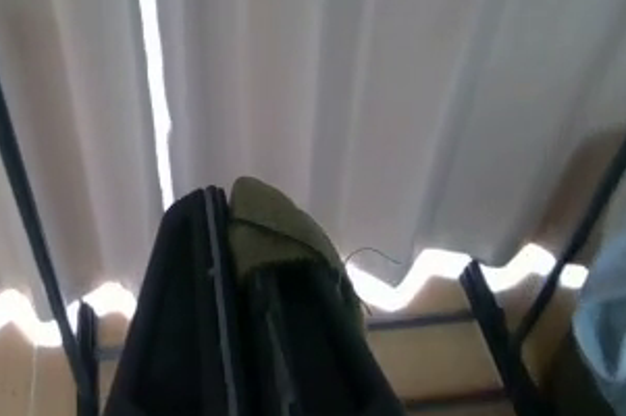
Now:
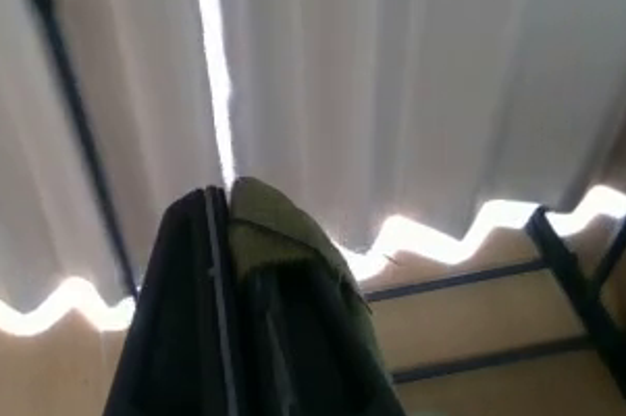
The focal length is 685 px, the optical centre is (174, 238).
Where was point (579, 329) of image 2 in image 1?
[497, 383]
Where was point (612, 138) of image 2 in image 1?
[546, 199]
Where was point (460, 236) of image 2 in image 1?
[396, 281]
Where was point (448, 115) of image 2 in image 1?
[386, 165]
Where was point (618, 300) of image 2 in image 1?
[537, 358]
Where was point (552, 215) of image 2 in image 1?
[485, 268]
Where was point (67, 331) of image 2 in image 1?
[0, 345]
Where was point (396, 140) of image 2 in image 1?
[335, 184]
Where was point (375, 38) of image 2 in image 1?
[315, 86]
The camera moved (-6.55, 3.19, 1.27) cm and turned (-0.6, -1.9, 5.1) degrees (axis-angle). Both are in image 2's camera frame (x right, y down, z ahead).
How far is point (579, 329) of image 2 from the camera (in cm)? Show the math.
Same point in image 1: (497, 383)
Lens distortion: small
Without the rotation = (497, 383) rotated by (0.6, 1.9, -5.1) degrees = (536, 347)
Parallax in x = 536 - 579 = -43 px
Pixels from centre = 536 - 174 = 362 px
Depth = (focal length * move right - pixels from centre * move ahead) / parallax = (685 * (-6.55) - 362 * 1.27) / (-43) = (-4486.75 - 459.74) / (-43) = -4946.49 / (-43) = 115.0 cm
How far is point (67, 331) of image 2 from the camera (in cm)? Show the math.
Same point in image 1: (0, 345)
Lens distortion: small
Without the rotation = (0, 345) rotated by (0.6, 1.9, -5.1) degrees = (34, 351)
Parallax in x = 34 - 67 = -33 px
Pixels from centre = 34 - 174 = -140 px
Depth = (focal length * move right - pixels from centre * move ahead) / parallax = (685 * (-6.55) - (-140) * 1.27) / (-33) = (-4486.75 - (-177.8)) / (-33) = -4308.95 / (-33) = 130.6 cm
